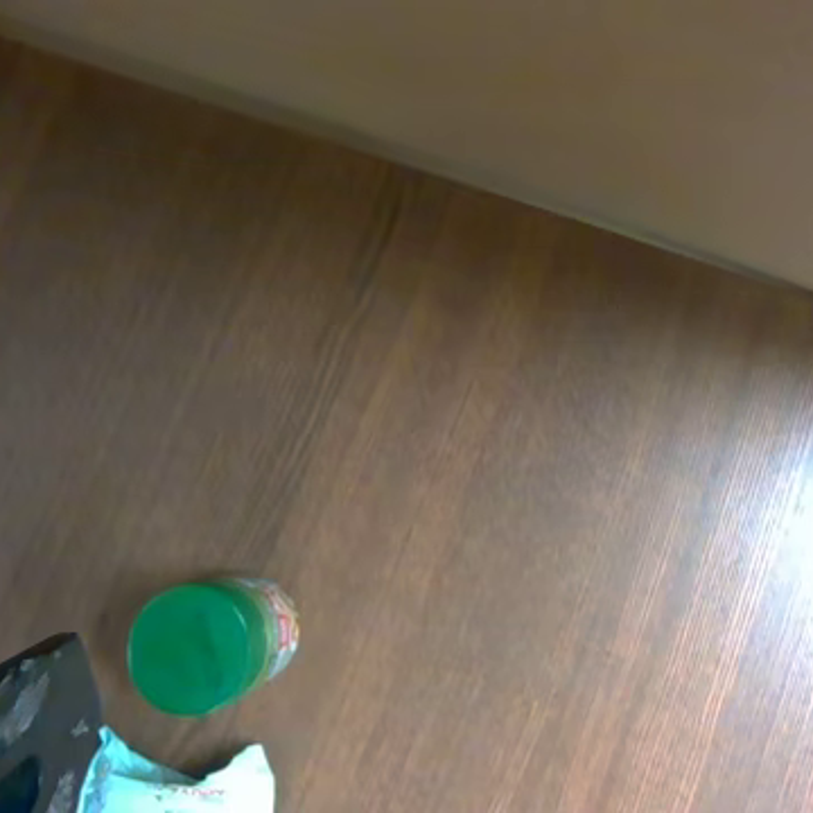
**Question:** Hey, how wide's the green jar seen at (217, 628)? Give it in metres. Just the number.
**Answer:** 0.063

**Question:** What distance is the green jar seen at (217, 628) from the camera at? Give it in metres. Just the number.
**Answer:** 0.373

